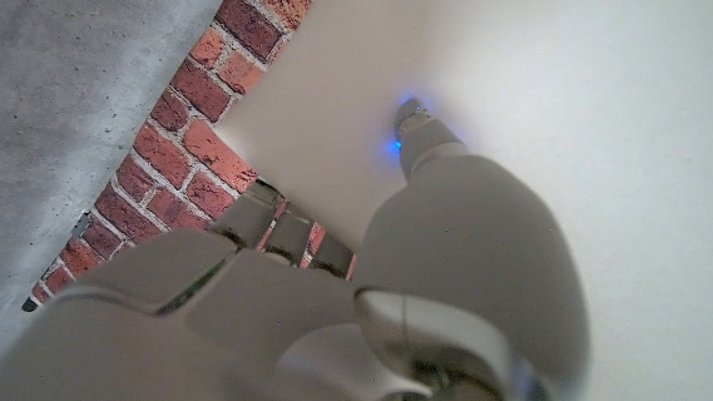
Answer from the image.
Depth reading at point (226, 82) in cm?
49.4
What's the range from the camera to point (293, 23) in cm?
48.2
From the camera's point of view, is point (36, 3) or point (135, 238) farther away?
point (135, 238)
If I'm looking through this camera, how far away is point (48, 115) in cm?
44.0
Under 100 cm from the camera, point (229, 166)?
Yes
